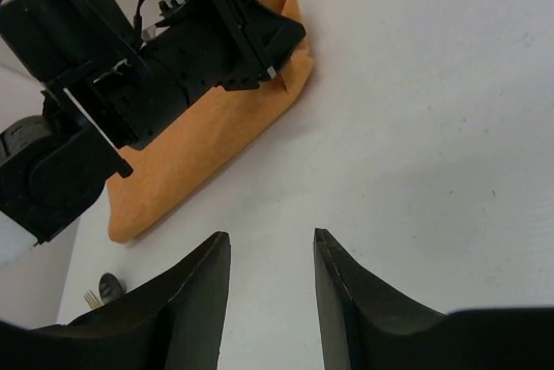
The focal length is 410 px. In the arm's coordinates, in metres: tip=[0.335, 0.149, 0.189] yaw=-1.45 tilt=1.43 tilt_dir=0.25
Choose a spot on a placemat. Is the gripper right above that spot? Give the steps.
Placemat: pixel (191, 152)
Spot straight below the gripper: (460, 307)
Offset right in the image ~ -0.256 m
Offset up in the image ~ 0.212 m
Image right, in the arm's axes = (cos(yaw), sin(yaw)) = (cos(-1.45), sin(-1.45)) = (0.121, -0.993)
Image up, in the arm's axes = (-sin(yaw), cos(yaw)) = (0.993, 0.121)
Move = offset right * image right + offset up * image up = -0.256 * (0.121, -0.993) + 0.212 * (0.993, 0.121) = (0.180, 0.280) m
Target = tip + move = (0.335, 0.149) + (0.180, 0.280) = (0.515, 0.429) m
Distance to move = sqrt(0.180**2 + 0.280**2) = 0.333 m
Lined up (within 0.02 m)? 0.333 >= 0.02, so no
